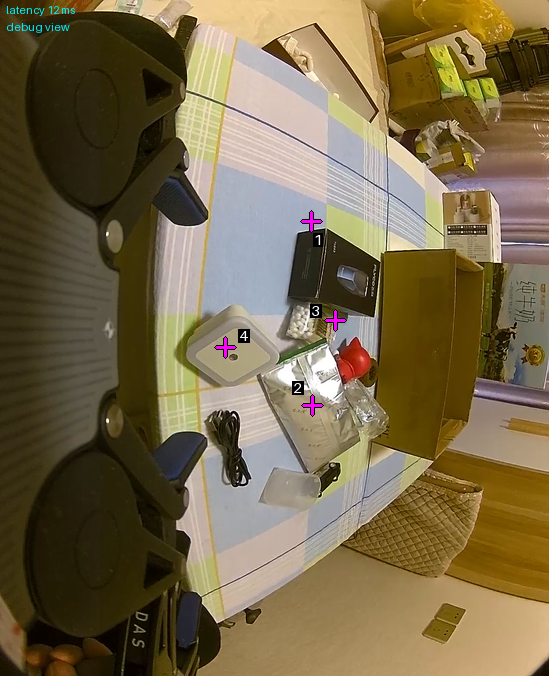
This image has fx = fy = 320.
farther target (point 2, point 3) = point 3
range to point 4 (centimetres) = 25.8
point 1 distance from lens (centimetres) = 37.3
